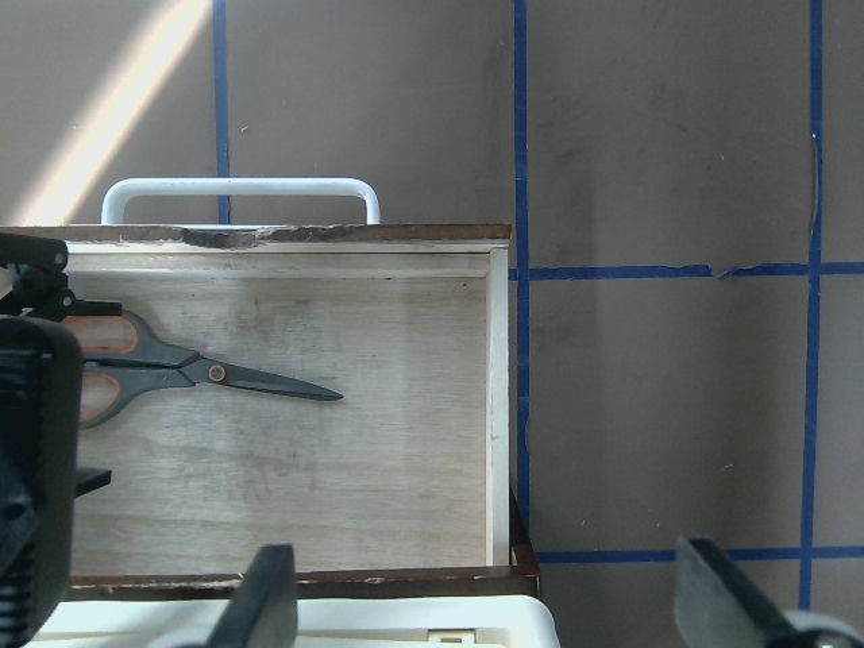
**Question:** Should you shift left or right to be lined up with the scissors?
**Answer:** left

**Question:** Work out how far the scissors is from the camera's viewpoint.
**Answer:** 39.5 centimeters

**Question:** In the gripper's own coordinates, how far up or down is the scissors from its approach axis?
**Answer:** 1.0 centimeters up

